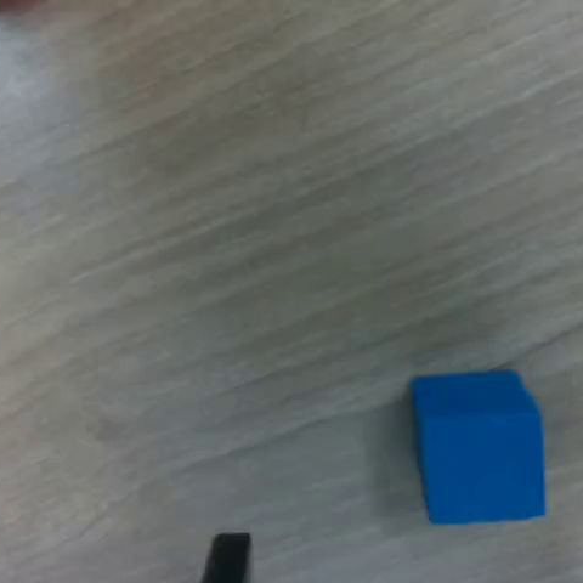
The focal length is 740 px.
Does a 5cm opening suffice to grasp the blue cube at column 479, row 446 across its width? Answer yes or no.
Yes.
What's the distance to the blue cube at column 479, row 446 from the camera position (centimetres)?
15.8
